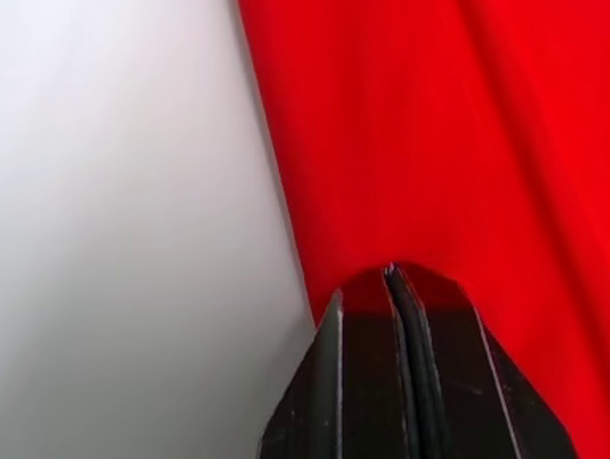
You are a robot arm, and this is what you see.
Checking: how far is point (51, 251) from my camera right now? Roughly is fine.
11 cm

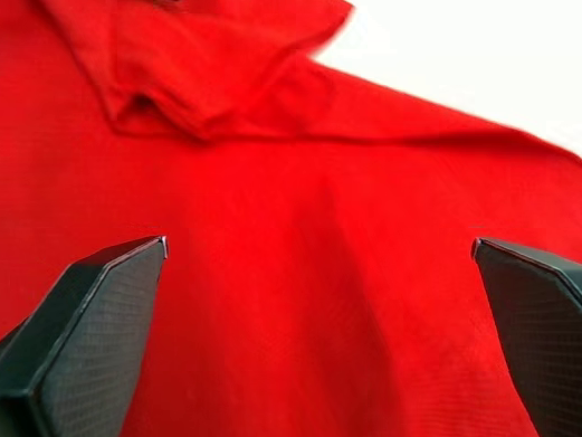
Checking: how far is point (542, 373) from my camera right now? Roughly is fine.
7 cm

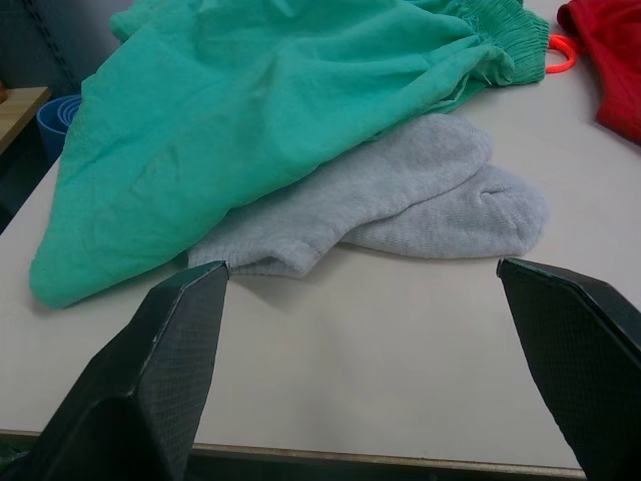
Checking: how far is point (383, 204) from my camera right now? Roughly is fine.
19 cm

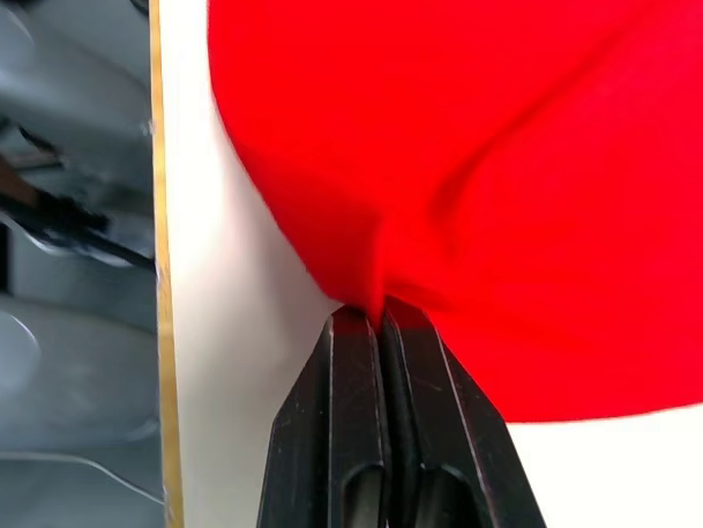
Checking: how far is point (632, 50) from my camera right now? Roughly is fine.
15 cm

